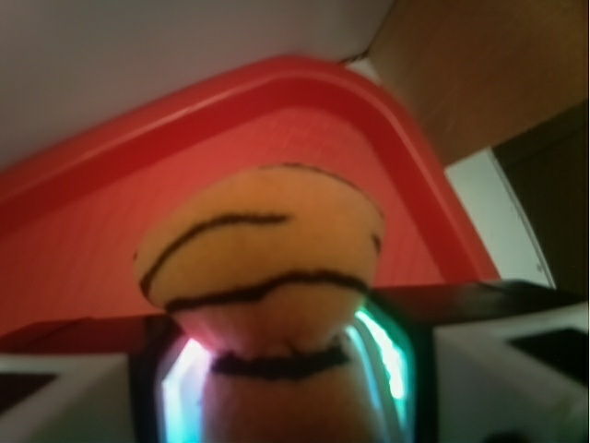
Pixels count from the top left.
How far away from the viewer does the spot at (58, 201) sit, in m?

0.118 m

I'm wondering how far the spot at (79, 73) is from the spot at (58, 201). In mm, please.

54 mm

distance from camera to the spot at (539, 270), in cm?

15.5 cm

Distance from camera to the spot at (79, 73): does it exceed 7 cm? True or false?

True

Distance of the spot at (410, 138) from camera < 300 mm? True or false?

True

